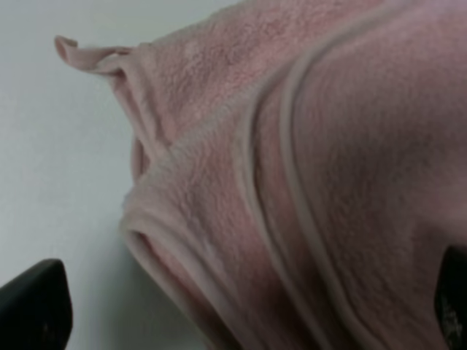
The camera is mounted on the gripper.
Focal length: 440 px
Question: Does the direction the gripper faces take it within 0.03 m of the towel located at (x=295, y=203)?
Answer: Yes.

Question: How far should the end effector advance along its axis to be level with the towel located at (x=295, y=203)? Round it. Answer in a sentence.
Answer: The forward offset of the towel located at (x=295, y=203) from the gripper's fingertips along the gripper's axis is 0.03 m.

